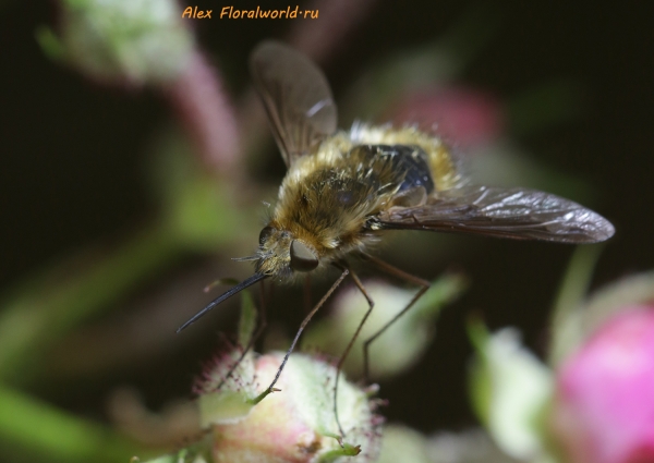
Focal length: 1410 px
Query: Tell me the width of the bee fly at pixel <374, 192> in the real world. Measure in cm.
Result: 1.3 centimetres.
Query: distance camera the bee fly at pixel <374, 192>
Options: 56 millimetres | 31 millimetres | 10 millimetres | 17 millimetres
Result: 56 millimetres
